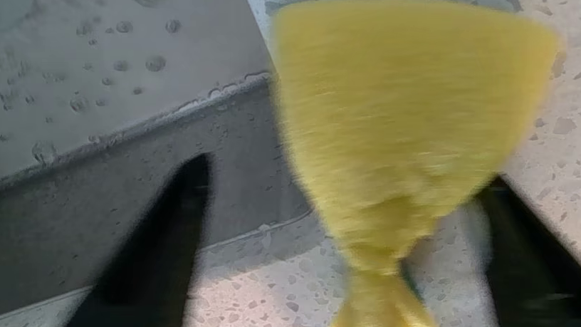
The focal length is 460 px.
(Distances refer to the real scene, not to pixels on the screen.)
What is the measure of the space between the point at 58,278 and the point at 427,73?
40.0cm

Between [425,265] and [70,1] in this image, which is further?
[70,1]

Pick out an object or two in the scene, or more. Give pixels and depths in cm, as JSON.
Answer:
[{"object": "sponge", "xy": [399, 134], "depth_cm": 9.5}]

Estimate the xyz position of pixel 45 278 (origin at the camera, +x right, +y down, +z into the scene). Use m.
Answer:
(-0.218, 0.101, 0.397)

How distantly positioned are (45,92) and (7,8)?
64 millimetres

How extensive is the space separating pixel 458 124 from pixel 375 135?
0.70 inches

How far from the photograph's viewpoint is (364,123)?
0.094m

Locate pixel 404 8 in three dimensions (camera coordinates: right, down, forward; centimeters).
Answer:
(2.2, -3.1, 9.2)

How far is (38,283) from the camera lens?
0.398 m

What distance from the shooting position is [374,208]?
100 mm

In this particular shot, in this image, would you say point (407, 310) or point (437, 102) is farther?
point (407, 310)

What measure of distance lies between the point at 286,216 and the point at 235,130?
20.2cm

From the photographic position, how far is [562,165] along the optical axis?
125 mm

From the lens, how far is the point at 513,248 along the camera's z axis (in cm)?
8.7

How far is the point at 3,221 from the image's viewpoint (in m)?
0.393

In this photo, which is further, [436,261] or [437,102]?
[436,261]

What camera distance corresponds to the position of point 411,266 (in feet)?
0.457

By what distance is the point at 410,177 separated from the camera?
0.321 ft
